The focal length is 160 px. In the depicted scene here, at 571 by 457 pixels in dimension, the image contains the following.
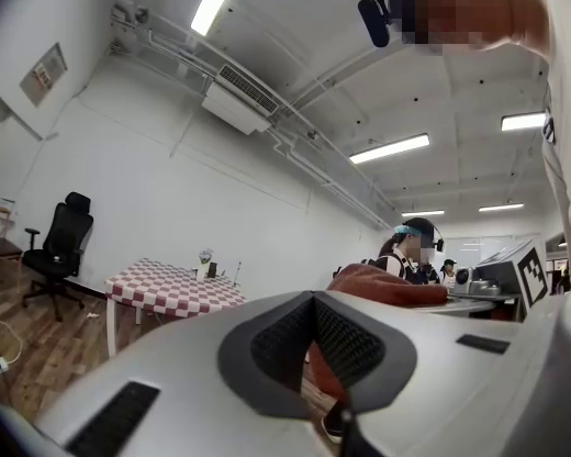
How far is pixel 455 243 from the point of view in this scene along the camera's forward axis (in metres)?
3.360

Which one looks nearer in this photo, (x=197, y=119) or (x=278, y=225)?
(x=197, y=119)

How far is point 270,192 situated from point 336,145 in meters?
1.761

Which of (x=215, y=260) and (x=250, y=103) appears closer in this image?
(x=250, y=103)

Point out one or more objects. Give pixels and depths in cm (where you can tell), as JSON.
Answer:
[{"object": "cloth", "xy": [385, 286]}, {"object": "red-checked table", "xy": [170, 283], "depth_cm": 114.1}]

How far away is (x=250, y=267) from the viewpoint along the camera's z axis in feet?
8.607

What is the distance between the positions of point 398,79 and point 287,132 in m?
1.807

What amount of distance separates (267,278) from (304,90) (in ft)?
9.646

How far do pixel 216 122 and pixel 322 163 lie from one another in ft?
6.985

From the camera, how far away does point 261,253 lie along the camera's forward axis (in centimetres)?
275.4

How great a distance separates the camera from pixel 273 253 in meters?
2.896

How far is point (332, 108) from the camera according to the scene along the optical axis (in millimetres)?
2251

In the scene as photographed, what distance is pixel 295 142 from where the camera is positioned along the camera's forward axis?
2672mm

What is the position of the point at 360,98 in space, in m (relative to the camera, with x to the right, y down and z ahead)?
(1.104, -1.961, 1.898)

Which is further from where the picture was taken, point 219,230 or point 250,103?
point 219,230

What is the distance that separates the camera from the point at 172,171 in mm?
1913

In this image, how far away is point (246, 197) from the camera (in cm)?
260.3

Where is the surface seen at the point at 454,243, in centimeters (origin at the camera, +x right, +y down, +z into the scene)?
(475.9, 57.1, 338.6)
